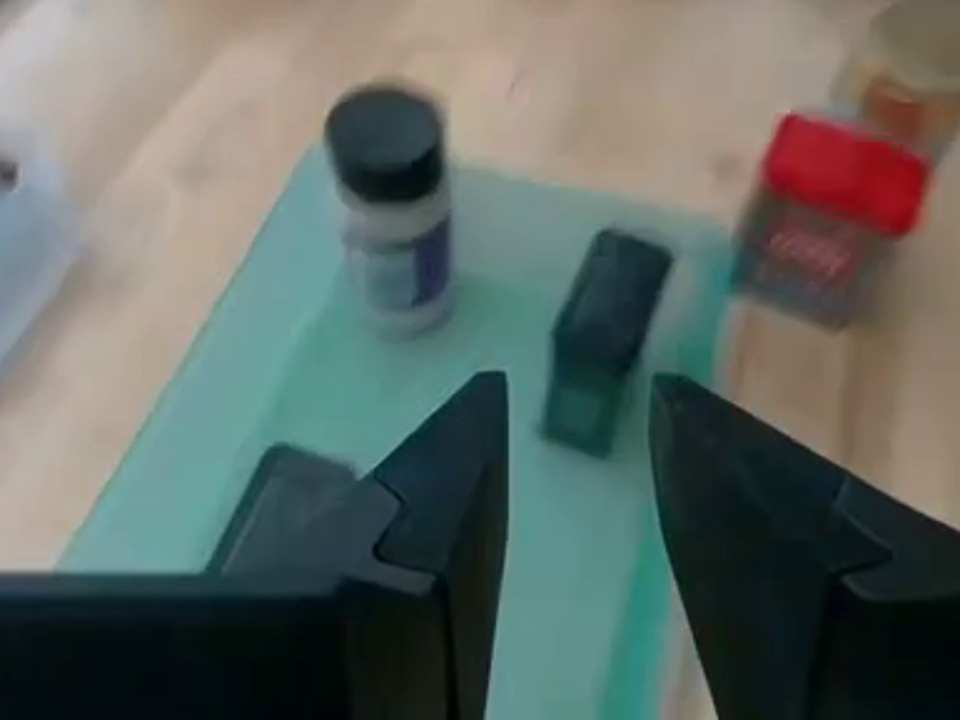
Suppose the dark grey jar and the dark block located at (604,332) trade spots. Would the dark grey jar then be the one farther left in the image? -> no
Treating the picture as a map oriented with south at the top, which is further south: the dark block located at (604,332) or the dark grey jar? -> the dark grey jar
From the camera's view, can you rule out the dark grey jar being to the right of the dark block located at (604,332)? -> yes
